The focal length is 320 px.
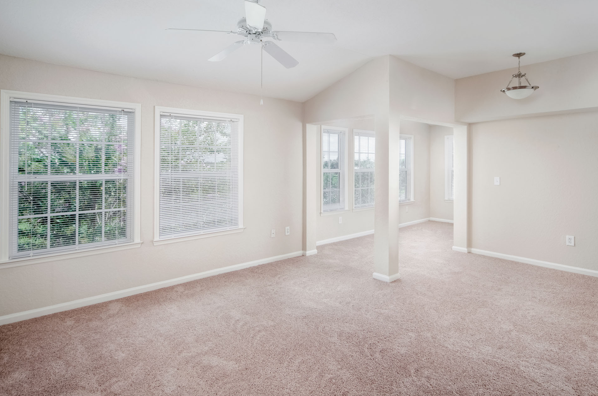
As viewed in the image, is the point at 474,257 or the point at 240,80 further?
the point at 474,257

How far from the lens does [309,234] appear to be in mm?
5128

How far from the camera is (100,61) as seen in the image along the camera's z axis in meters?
3.08

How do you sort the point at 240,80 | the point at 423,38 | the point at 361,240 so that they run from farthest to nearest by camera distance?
the point at 361,240 → the point at 240,80 → the point at 423,38

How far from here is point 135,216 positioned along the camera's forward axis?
3.52m

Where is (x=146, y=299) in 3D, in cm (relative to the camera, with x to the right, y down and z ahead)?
(-164, 109, 341)

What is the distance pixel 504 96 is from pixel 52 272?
5694 millimetres

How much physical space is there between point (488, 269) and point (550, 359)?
2.20 m

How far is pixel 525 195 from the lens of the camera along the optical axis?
454 cm

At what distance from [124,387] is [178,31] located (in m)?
2.80

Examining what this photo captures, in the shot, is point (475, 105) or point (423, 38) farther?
point (475, 105)

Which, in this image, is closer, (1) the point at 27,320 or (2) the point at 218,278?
(1) the point at 27,320

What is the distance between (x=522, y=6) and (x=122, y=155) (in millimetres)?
4003

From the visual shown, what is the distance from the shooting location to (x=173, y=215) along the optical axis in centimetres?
381

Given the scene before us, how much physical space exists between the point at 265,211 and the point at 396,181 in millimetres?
1870

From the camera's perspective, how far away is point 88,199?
326 cm

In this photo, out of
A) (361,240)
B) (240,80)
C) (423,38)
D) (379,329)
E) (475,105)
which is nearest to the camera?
(379,329)

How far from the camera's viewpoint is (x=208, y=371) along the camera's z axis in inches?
86.2

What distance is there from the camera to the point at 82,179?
3207 mm

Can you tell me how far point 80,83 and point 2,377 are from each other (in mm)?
2556

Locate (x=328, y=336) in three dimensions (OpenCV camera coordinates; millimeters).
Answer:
(247, 1147, 2636)

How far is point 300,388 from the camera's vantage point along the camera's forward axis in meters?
2.01

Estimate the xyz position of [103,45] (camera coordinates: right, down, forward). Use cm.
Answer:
(-176, -137, 287)
